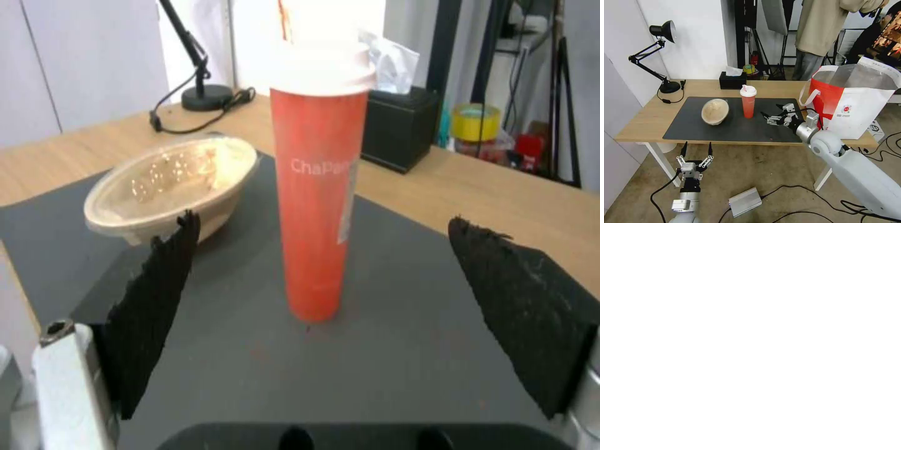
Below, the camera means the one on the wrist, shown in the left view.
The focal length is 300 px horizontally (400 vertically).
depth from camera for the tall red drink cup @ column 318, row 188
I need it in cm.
23.7
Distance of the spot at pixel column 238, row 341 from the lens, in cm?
30.8
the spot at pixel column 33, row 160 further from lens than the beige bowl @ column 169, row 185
Yes.
